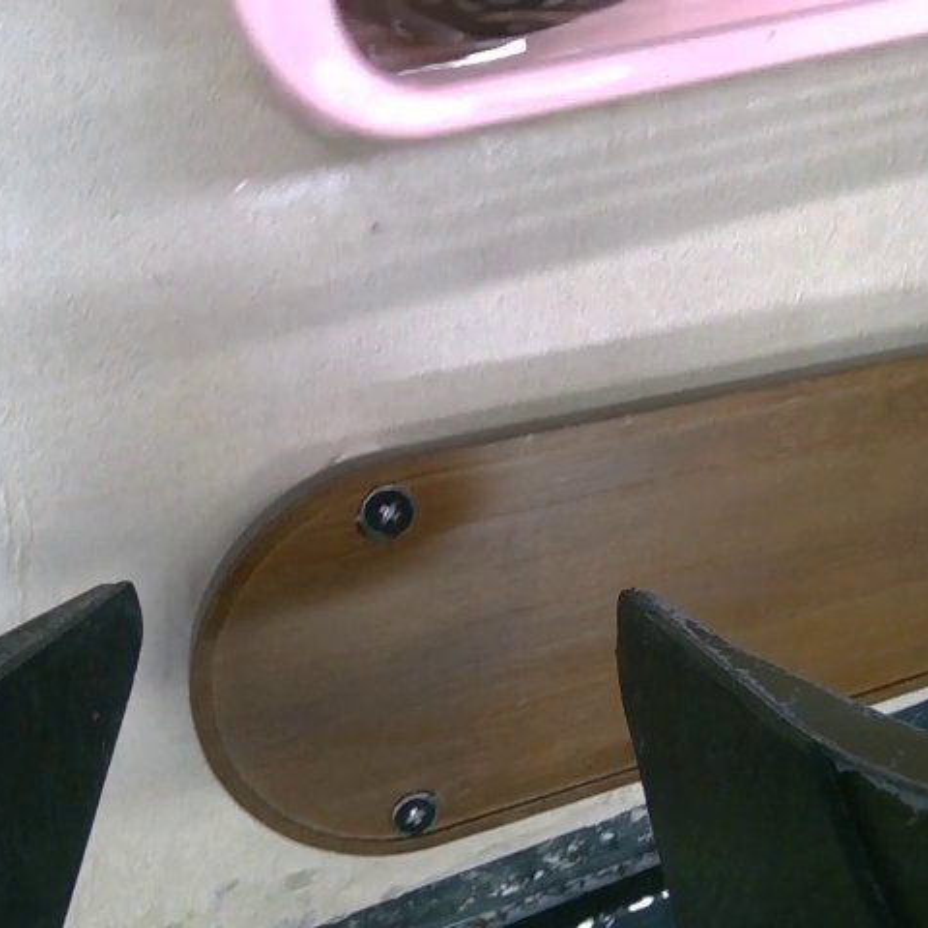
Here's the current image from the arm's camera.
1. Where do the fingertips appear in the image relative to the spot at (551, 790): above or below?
Above.
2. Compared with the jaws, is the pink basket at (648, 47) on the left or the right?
Right.
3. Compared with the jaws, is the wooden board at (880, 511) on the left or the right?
Right.
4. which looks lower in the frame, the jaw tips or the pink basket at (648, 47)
The jaw tips.
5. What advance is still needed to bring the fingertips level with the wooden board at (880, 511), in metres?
0.055 metres.
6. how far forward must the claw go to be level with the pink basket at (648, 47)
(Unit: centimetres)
2.8 centimetres.
